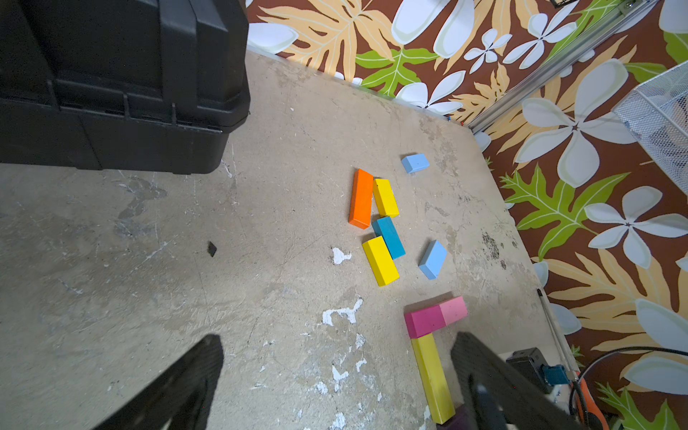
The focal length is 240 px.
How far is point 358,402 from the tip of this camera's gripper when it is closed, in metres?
0.22

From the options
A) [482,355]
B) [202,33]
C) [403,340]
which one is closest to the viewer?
[482,355]

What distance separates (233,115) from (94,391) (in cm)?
21.4

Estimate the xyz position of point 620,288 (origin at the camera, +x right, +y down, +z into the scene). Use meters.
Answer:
(0.598, 0.154, 0.515)

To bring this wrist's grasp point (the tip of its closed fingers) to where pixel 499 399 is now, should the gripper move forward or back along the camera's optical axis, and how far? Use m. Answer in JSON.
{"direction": "back", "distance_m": 0.023}

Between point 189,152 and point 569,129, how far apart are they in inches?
31.89

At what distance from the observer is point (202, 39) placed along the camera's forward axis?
0.14 m

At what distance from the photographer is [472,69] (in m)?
0.58

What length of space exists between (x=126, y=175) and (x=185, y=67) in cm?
14.9

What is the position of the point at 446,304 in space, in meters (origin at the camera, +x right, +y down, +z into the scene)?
(0.157, 0.131, 0.362)

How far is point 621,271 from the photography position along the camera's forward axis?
515 mm

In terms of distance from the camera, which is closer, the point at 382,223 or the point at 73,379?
the point at 73,379

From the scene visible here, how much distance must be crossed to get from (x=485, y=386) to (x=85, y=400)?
25.4cm

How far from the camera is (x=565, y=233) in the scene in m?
0.60

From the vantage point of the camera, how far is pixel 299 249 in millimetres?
294

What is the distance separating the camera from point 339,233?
0.33m

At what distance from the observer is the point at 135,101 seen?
6.17 inches

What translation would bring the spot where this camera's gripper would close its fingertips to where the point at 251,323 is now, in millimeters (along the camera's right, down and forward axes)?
(-90, 53, 143)

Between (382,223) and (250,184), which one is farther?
(382,223)

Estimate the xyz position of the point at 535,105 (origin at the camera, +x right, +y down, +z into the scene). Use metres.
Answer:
(0.530, -0.271, 0.657)

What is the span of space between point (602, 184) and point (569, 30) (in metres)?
0.33

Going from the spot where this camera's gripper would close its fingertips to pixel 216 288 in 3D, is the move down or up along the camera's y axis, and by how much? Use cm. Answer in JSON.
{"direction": "down", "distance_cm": 2.0}

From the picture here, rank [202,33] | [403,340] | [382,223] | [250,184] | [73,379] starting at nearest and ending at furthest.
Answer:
[202,33]
[73,379]
[250,184]
[403,340]
[382,223]

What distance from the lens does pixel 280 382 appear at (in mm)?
231

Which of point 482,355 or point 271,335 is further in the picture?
point 271,335

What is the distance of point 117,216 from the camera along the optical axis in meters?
0.22

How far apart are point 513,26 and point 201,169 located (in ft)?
2.14
